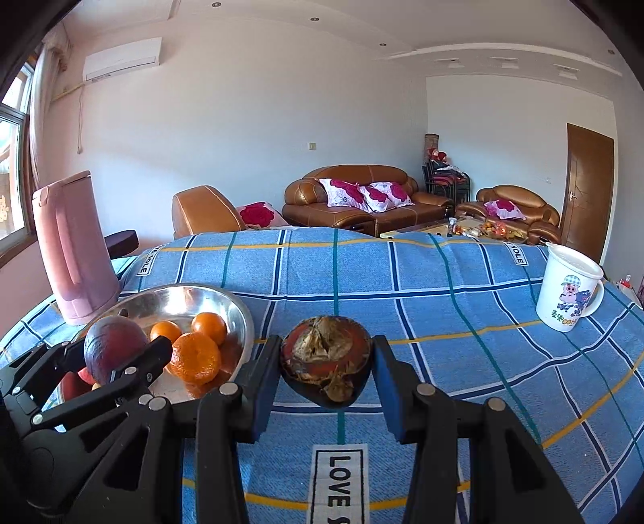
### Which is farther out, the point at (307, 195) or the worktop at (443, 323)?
point at (307, 195)

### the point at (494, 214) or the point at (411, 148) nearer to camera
point at (494, 214)

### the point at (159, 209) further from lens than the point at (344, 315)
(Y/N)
Y

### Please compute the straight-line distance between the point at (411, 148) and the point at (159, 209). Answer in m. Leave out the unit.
3.79

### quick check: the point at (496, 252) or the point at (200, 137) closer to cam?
point at (496, 252)

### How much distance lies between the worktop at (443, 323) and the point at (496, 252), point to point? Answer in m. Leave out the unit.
0.17

